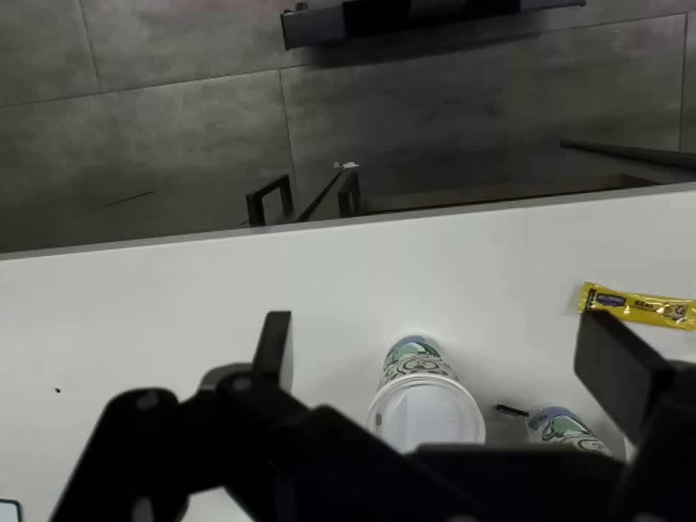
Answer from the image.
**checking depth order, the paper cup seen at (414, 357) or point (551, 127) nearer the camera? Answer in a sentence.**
That's the paper cup seen at (414, 357).

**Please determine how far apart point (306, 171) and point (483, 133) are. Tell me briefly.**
Around 0.44 meters, point to point.

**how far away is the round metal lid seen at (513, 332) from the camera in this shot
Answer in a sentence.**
The camera can't see the round metal lid from here.

